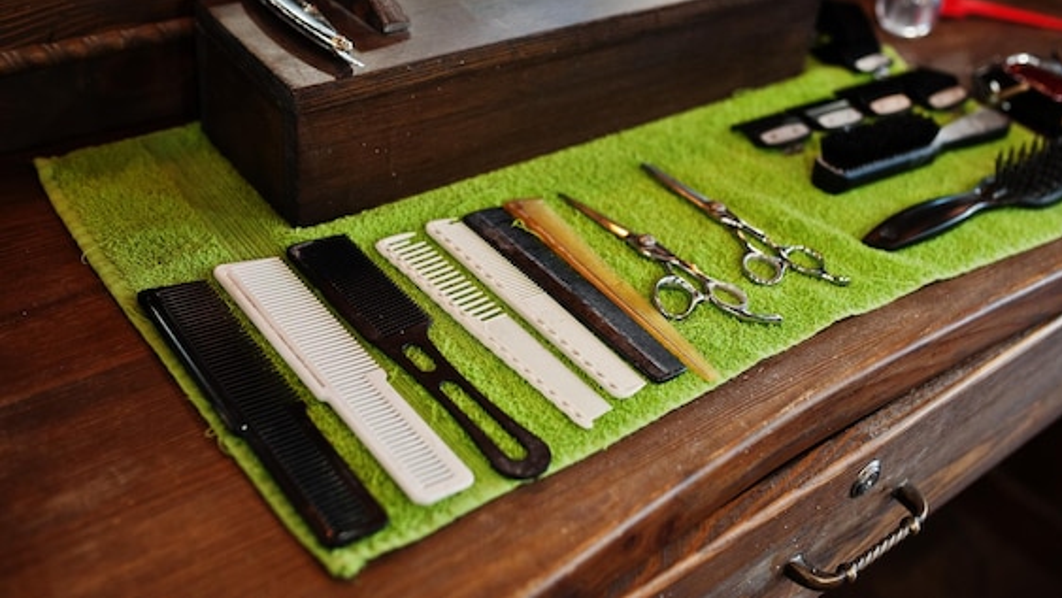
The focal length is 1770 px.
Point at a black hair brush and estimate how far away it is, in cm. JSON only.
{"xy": [1000, 189], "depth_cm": 107.7}
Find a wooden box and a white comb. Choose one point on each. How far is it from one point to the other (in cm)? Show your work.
Wooden box: pixel (498, 61), depth ~ 100.7 cm
White comb: pixel (344, 378), depth ~ 86.7 cm
Gap across the image ~ 18.0 cm
Depth gap = 100.7 - 86.7 = 14.0 cm
Distance = sqrt(gap across the image**2 + depth gap**2) = sqrt(18.0**2 + 14.0**2) = 22.8 cm
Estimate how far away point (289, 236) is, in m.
0.969
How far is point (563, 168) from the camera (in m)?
1.063
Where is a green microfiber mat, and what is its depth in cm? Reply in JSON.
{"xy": [227, 217], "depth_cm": 97.6}
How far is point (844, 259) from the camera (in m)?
1.004
